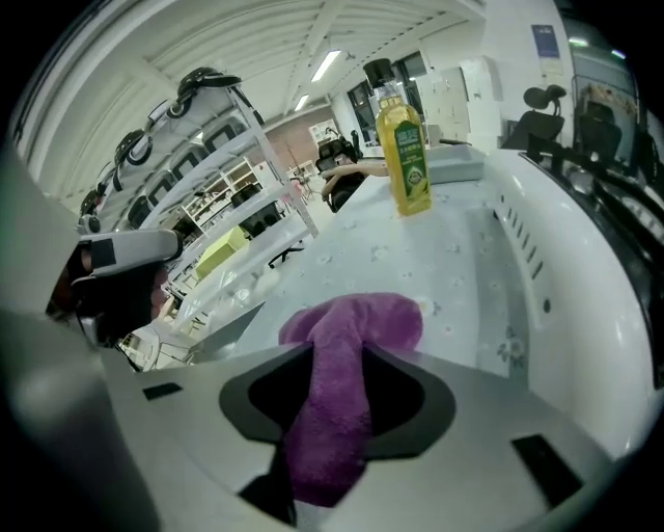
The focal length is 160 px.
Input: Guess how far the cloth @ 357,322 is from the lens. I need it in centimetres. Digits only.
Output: 10
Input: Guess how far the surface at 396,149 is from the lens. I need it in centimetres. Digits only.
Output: 15
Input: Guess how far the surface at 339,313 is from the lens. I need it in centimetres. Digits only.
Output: 11
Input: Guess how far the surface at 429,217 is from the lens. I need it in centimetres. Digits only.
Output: 20
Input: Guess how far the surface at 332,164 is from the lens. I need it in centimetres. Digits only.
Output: 171
